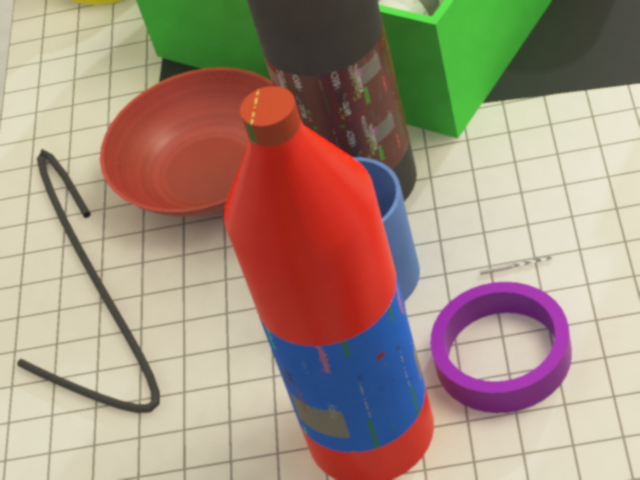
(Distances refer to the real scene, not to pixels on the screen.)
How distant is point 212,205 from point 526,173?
24.0 centimetres

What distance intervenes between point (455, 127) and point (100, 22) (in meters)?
0.380

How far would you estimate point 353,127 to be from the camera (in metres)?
1.116

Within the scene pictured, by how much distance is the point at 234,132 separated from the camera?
1277mm

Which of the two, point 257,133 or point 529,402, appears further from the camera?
point 529,402

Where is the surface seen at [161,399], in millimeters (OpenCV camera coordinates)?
(-114, 114, 1117)

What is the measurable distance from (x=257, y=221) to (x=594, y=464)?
302 millimetres

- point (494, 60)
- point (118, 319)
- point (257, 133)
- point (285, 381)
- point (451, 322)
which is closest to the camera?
point (257, 133)

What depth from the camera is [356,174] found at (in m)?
0.879

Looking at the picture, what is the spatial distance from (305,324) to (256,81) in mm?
402

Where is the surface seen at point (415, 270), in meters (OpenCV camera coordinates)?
(0.069, 0.022, 1.131)

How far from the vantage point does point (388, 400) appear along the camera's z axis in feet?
3.201

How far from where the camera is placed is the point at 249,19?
1.255 m

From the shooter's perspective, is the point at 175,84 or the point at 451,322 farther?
the point at 175,84

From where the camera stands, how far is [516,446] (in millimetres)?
1031

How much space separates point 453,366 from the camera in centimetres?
105.4

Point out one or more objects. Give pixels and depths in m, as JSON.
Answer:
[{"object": "bottle", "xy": [327, 295], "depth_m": 0.887}]

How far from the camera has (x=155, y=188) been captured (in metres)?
1.251
